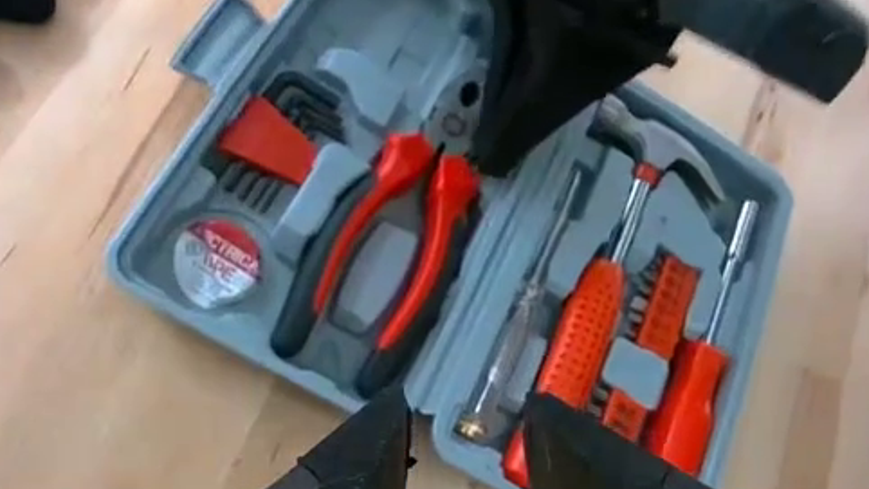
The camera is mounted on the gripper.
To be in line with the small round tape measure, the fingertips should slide 8.1 cm to the left.
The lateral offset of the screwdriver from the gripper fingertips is 10.9 cm to the right.
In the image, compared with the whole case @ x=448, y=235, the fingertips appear lower.
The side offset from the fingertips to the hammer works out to 10.3 cm to the right.
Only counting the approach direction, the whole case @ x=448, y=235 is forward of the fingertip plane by 13.7 cm.
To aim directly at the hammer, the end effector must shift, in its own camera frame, up.
